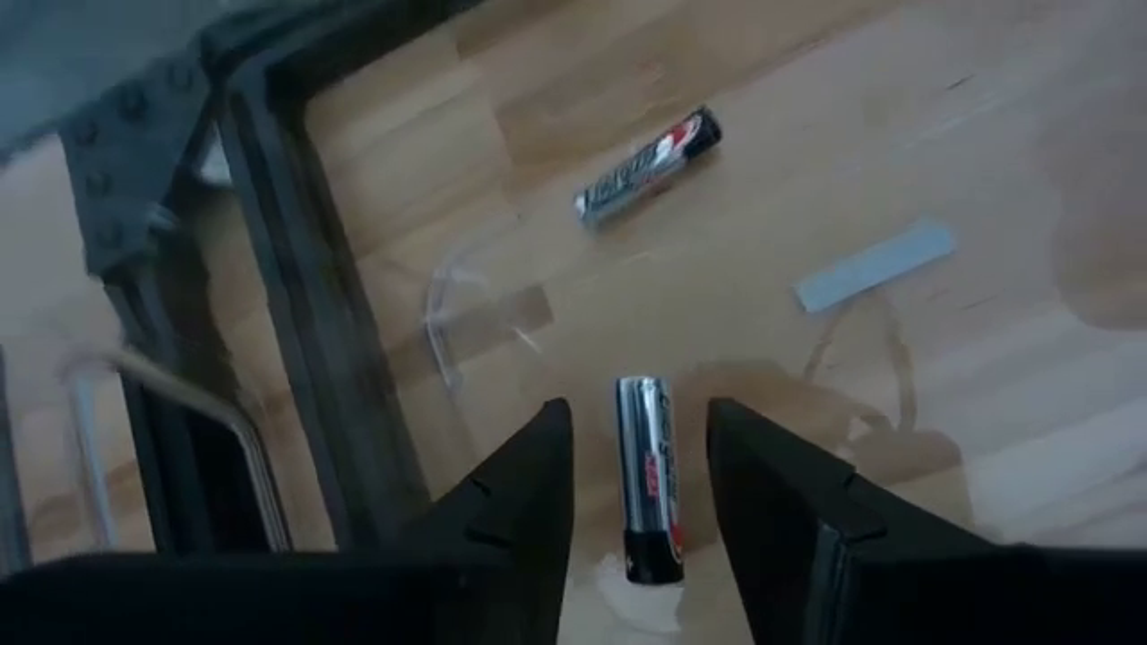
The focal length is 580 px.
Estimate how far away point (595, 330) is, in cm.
15.9
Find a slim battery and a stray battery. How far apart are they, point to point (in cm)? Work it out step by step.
Slim battery: at (642, 391), depth: about 14.2 cm
Stray battery: at (642, 172), depth: about 15.8 cm
Gap in the image plane: about 5.8 cm
Depth gap = 15.8 - 14.2 = 1.6 cm
Distance = sqrt(gap in the image plane^2 + depth gap^2) = sqrt(5.8^2 + 1.6^2) = 6.0 cm
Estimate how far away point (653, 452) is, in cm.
14.0
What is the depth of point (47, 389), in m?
0.195
